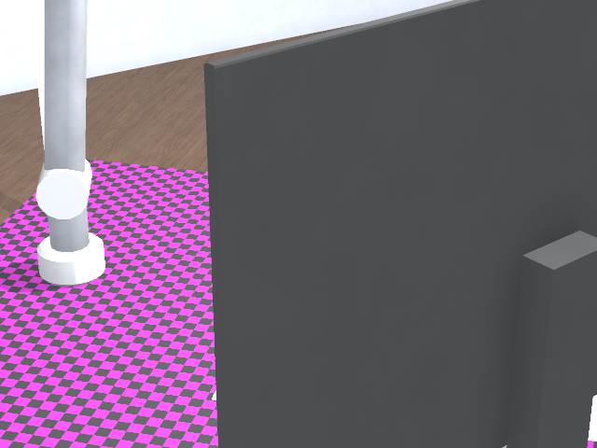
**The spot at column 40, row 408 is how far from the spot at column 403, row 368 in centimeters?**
approx 48.8 centimetres

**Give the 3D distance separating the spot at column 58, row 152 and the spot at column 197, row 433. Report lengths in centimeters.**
They're about 35.1 centimetres apart.

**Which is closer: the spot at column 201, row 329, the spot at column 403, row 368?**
the spot at column 403, row 368

